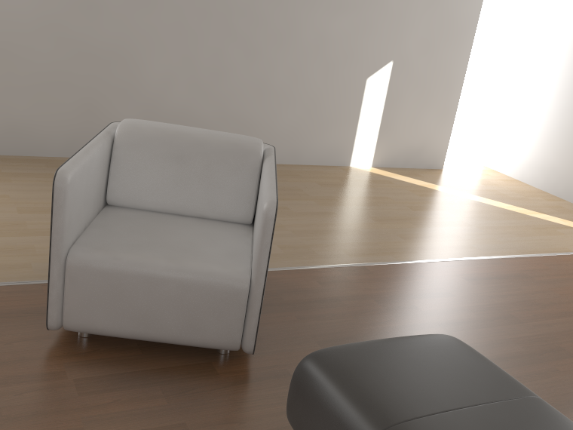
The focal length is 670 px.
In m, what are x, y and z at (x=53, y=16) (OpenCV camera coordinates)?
(-1.51, -1.29, 4.38)

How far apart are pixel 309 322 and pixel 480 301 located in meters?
1.05

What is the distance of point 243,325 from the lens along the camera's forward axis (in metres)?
2.47

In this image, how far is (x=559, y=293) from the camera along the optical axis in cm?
374

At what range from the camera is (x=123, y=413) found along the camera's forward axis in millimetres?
2133

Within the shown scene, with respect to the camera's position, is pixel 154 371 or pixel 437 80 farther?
pixel 437 80

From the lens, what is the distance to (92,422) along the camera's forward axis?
2.07m

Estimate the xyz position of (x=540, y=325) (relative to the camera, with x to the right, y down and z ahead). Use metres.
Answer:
(1.26, 0.55, 3.28)

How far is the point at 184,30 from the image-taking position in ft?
15.7

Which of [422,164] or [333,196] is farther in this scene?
[422,164]

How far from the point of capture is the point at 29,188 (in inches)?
157

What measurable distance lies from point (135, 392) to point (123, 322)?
271 mm

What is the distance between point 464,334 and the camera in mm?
3053

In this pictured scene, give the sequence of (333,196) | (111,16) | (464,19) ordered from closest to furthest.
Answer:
(111,16)
(333,196)
(464,19)

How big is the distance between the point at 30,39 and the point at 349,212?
2370mm

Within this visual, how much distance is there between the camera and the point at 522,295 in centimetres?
362

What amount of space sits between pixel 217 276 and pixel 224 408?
1.48ft

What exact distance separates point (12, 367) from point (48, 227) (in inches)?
52.0

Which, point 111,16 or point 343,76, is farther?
point 343,76

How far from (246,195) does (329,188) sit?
2.25m

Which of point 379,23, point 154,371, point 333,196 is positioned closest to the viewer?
point 154,371

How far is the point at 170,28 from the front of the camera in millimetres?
4734

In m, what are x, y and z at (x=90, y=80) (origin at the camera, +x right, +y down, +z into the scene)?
(-1.34, -0.92, 4.62)
